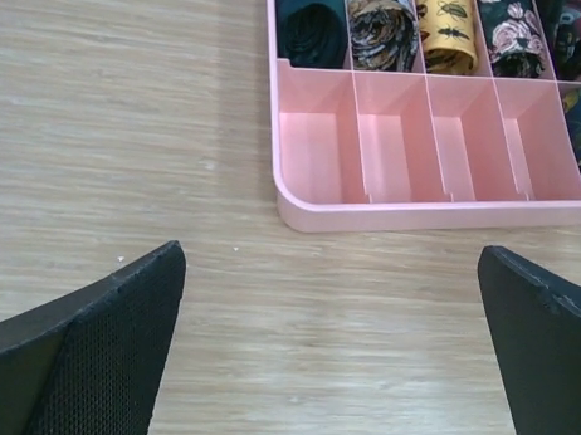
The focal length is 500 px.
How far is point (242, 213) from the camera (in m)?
0.39
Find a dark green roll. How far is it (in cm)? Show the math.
Pixel: (299, 29)
Opposite edges: (275, 7), (343, 4)
Size in pixels = √((343 − 275)² + (7 − 4)²) = 68 px
Actual size ≈ 5.2 cm
Distance = focal length × actual size ÷ size in pixels = 500 × 5.2 ÷ 68 = 38.2 cm
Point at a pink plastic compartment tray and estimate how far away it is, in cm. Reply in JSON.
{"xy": [487, 140], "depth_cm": 40.6}
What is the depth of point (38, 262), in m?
0.35
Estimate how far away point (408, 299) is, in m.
0.39
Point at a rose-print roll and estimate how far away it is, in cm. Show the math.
Pixel: (509, 20)
Opposite edges: (484, 35), (538, 23)
Size in pixels = √((538 − 484)² + (35 − 23)²) = 55 px
Actual size ≈ 4.5 cm
Distance = focal length × actual size ÷ size in pixels = 500 × 4.5 ÷ 55 = 40.9 cm
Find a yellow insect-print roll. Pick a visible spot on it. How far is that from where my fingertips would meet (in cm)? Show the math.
Where the fingertips would meet: at (335, 257), depth ≈ 14.9 cm
Yellow insect-print roll: at (444, 8), depth ≈ 40.5 cm
Ahead = object depth − fingertip depth = 40.5 − 14.9 = 25.6 cm
Right of the fingertips ≈ 8.4 cm
Down from the fingertips ≈ -17.3 cm
Straight-line distance = √(ahead² + right² + down²) = √(25.6² + 8.4² + (-17.3)²) = 32.0 cm
